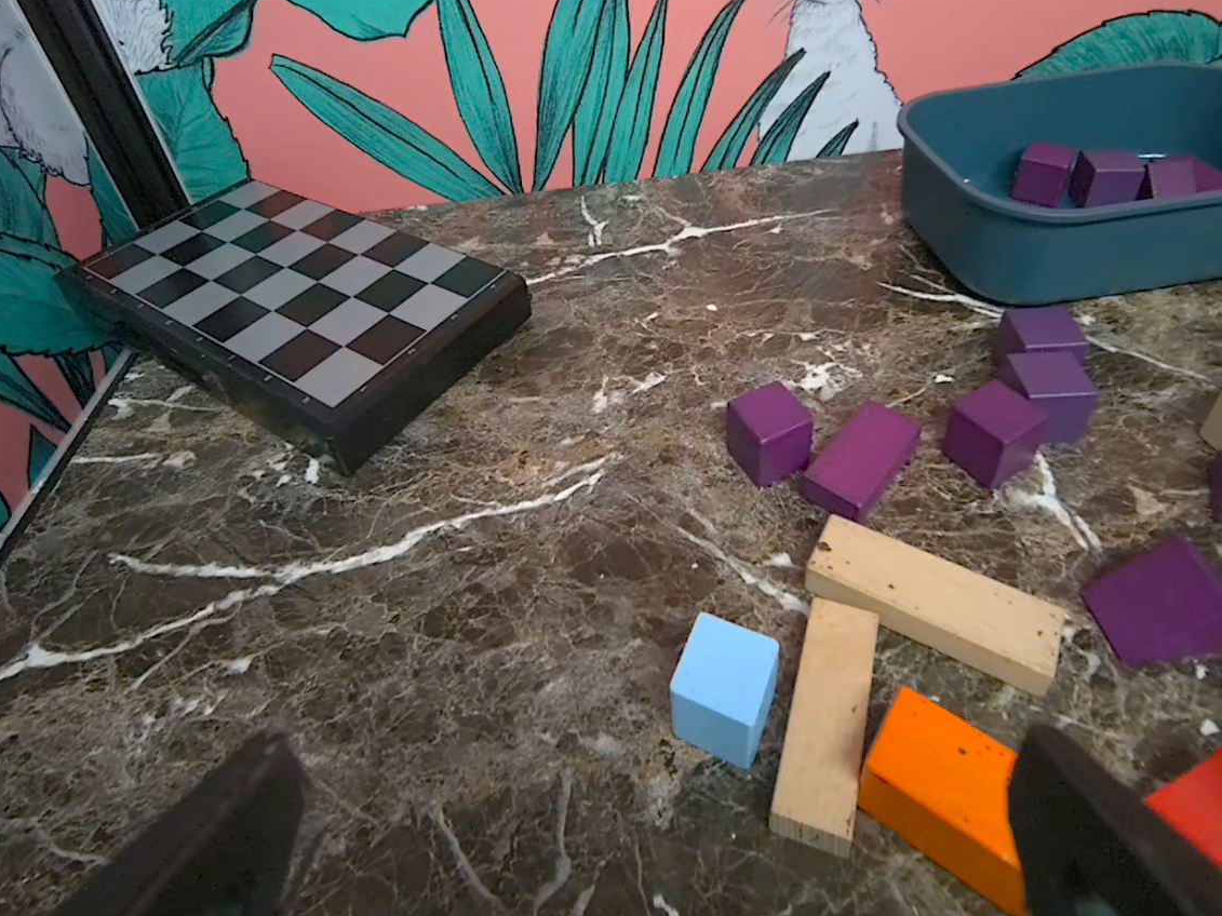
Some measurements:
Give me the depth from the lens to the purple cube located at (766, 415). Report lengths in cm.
The camera is 32.8 centimetres from the purple cube located at (766, 415).

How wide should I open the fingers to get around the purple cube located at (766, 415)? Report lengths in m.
About 0.041 metres across.

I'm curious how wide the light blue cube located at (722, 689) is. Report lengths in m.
About 0.031 metres, judging by the image.

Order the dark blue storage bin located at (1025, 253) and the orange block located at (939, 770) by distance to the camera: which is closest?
The orange block is in front.

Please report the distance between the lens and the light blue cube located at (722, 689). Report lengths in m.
I'd say 0.234 metres.

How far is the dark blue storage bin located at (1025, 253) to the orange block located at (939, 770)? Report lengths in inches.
10.6 inches or so.

